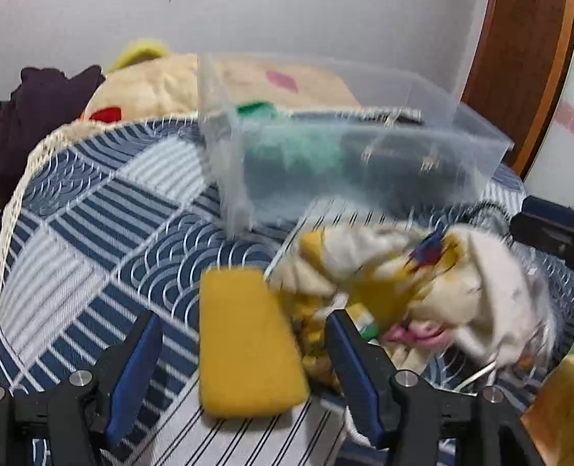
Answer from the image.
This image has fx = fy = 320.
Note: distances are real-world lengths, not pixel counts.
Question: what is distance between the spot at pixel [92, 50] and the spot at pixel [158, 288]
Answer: 1.504 m

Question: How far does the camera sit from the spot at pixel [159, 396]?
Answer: 0.119 m

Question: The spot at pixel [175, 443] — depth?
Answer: 0.105 m

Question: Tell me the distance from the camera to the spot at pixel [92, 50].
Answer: 1.072 m

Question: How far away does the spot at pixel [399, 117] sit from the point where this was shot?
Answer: 0.274 m

